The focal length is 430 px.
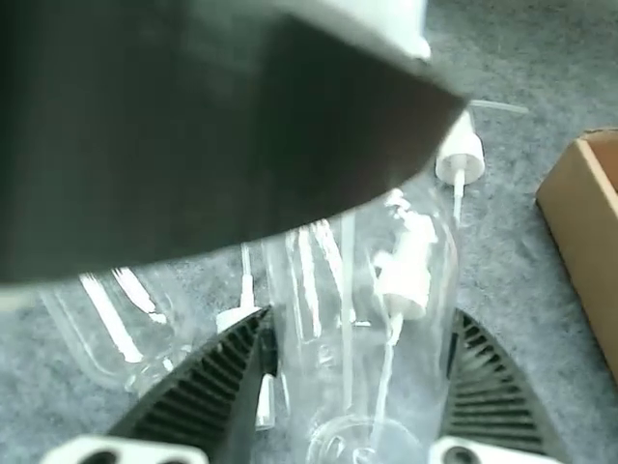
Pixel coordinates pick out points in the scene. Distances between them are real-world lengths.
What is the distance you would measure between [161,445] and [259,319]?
4.4 cm

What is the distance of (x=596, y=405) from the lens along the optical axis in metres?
0.17

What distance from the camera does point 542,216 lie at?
225 mm

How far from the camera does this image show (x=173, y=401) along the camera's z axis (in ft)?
0.28

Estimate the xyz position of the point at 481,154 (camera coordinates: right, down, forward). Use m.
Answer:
(0.082, -0.040, 0.222)

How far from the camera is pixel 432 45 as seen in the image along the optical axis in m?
0.30

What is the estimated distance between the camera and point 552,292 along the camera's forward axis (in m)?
0.20

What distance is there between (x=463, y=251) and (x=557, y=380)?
0.218ft

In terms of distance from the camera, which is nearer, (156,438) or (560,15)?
(156,438)

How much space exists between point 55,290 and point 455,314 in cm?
16.1

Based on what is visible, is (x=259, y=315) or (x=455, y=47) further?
(x=455, y=47)

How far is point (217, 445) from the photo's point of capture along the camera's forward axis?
8.1 cm

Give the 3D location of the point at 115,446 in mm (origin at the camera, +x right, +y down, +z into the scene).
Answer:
(-33, 34, 70)

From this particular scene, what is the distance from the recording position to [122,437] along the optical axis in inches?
2.91

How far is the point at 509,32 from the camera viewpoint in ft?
1.02

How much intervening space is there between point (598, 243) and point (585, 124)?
11.5 centimetres

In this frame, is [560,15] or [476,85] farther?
[560,15]

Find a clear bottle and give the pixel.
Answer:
(362, 320)
